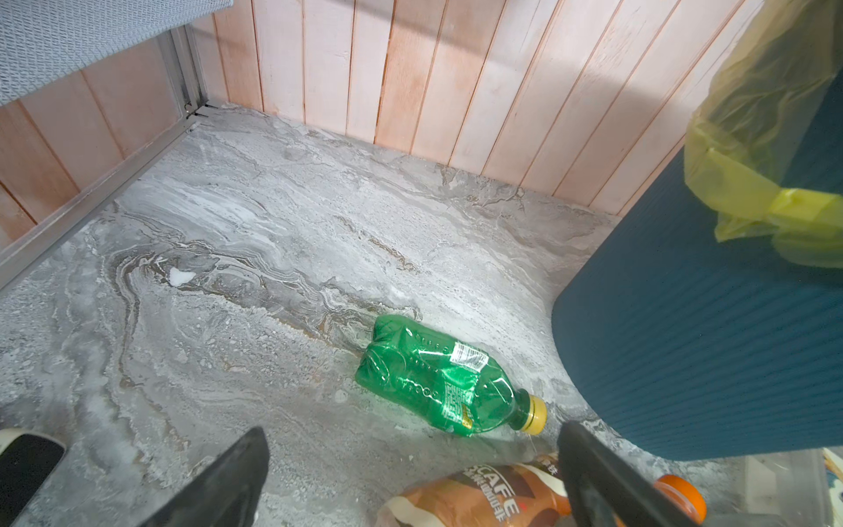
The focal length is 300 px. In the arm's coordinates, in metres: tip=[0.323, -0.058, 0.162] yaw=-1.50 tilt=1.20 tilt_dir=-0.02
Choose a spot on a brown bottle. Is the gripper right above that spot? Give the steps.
Brown bottle: at (479, 497)
Where the gripper would land: (359, 504)
Error right in the image: about 0.066 m
Error up in the image: about -0.002 m
Image right, in the arm's axes = (cos(yaw), sin(yaw)) = (cos(-1.50), sin(-1.50)) = (0.071, -0.997)
Image up, in the arm's axes = (-sin(yaw), cos(yaw)) = (0.997, 0.071)
Move = error right * image right + error up * image up = 0.066 * (0.071, -0.997) + (-0.002) * (0.997, 0.071) = (0.003, -0.066) m
Goal = tip + move = (0.323, -0.058) + (0.003, -0.066) = (0.326, -0.124) m
Length of the move = sqrt(0.003^2 + (-0.066)^2) = 0.066 m
Lined up (within 0.02 m)? 0.066 >= 0.02, so no
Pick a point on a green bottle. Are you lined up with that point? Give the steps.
Green bottle: at (442, 378)
Where the gripper would land: (359, 504)
Error right in the image: about 0.053 m
Error up in the image: about 0.072 m
Image right, in the arm's axes = (cos(yaw), sin(yaw)) = (cos(-1.50), sin(-1.50)) = (0.071, -0.997)
Image up, in the arm's axes = (-sin(yaw), cos(yaw)) = (0.997, 0.071)
Move = error right * image right + error up * image up = 0.053 * (0.071, -0.997) + 0.072 * (0.997, 0.071) = (0.076, -0.048) m
Goal = tip + move = (0.323, -0.058) + (0.076, -0.048) = (0.399, -0.106) m
Length of the move = sqrt(0.076^2 + (-0.048)^2) = 0.090 m
Lined up (within 0.02 m)? 0.090 >= 0.02, so no
